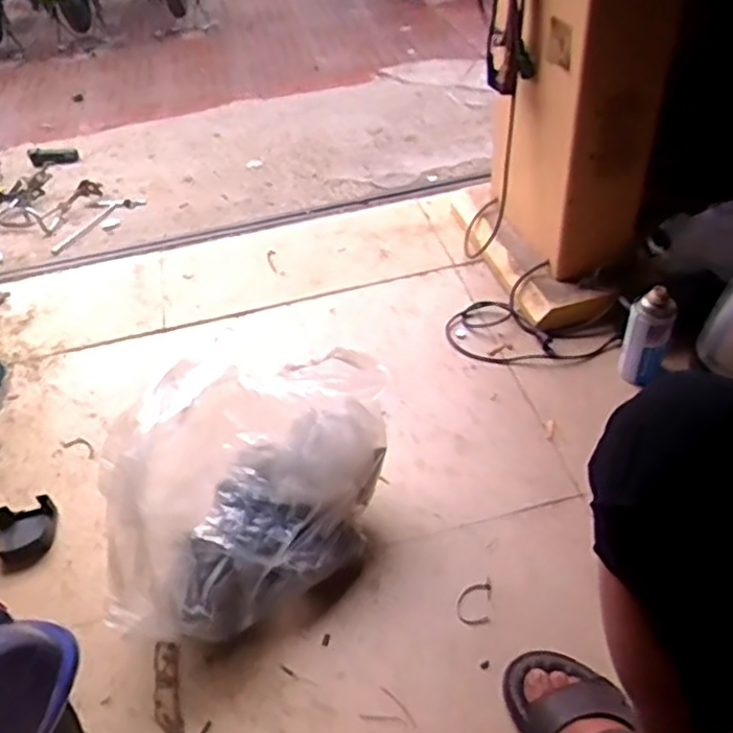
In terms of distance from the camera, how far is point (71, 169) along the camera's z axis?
2.035 m

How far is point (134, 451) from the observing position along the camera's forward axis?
84.6 centimetres

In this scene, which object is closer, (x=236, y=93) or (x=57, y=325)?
(x=57, y=325)

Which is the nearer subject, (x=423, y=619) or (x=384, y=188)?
(x=423, y=619)

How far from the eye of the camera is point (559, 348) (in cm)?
121.0

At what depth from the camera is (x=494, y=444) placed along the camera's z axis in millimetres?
1080

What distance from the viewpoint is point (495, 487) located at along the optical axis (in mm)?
1021

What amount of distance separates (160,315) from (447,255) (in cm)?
59.9

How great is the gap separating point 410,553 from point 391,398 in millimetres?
288

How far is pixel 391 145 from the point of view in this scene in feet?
6.377

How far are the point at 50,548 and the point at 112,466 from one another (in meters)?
0.251

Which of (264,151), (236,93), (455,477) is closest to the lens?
(455,477)

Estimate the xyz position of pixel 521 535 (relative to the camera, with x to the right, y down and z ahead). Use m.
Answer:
(0.218, 0.237, 0.970)

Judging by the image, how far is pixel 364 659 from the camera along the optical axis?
85.5 cm

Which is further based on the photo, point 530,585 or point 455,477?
point 455,477

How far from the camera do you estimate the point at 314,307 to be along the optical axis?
1.346 meters

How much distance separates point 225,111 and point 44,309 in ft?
3.815

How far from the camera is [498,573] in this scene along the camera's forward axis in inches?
36.49

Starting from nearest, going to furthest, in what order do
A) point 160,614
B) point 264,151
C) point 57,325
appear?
point 160,614 → point 57,325 → point 264,151

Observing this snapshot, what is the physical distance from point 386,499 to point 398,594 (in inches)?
5.56

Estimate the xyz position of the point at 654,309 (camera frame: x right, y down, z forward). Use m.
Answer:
(0.437, -0.086, 1.050)

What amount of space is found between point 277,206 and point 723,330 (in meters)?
1.017

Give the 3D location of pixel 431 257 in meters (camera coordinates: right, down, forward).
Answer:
(0.136, -0.228, 1.444)
